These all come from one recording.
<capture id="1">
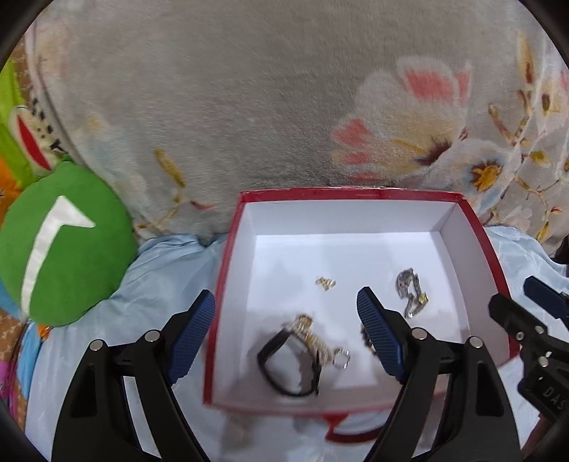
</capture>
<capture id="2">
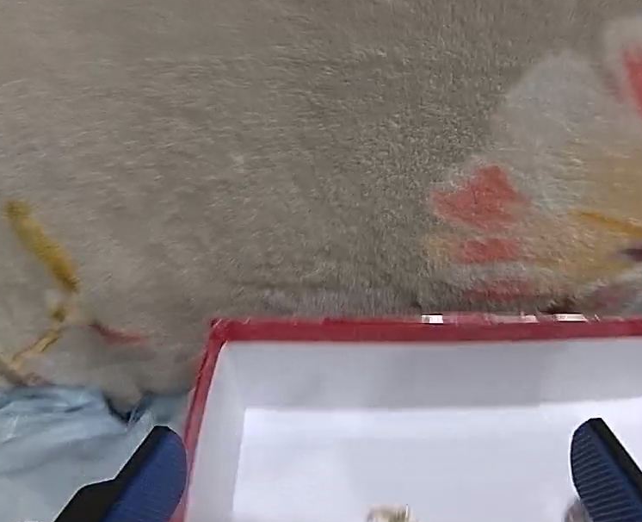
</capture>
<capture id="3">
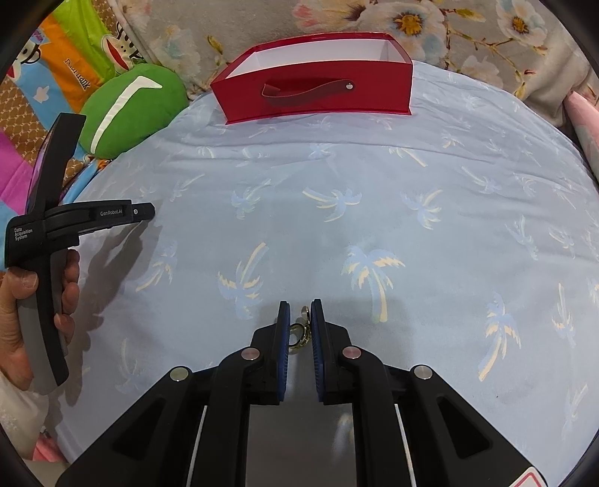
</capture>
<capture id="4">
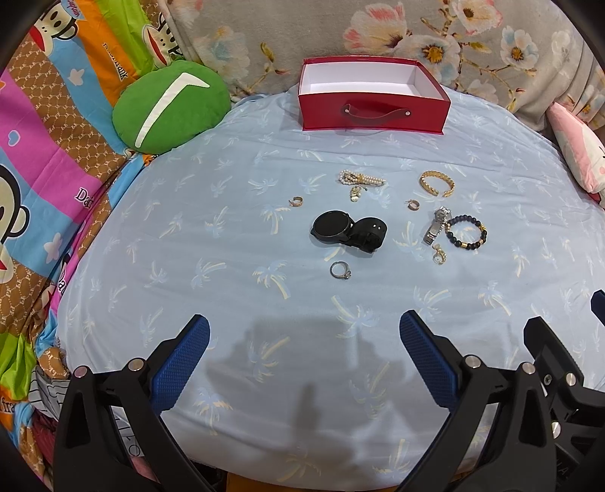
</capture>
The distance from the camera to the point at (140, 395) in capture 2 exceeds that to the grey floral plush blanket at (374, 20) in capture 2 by 7.2 in.
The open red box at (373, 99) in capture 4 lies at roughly 14.9 in from the camera.
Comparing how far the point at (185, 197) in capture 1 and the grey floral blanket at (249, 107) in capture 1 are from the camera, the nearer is the grey floral blanket at (249, 107) in capture 1.
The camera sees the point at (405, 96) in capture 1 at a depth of 6.8 in.
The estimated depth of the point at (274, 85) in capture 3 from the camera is 11.5 in.
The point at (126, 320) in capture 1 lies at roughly 10.1 in from the camera.
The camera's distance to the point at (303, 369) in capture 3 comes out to 4.6 in.
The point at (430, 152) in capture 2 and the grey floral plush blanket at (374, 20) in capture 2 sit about 2.6 in from each other.
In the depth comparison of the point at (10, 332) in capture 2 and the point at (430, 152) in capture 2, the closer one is the point at (430, 152) in capture 2.
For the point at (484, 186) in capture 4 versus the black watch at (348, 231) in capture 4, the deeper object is the point at (484, 186) in capture 4.
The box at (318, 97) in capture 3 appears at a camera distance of 11.5 in.
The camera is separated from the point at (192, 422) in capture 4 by 6.6 in.
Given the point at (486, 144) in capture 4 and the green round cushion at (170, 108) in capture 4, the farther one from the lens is the green round cushion at (170, 108) in capture 4.
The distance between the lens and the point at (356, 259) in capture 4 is 10.2 in.
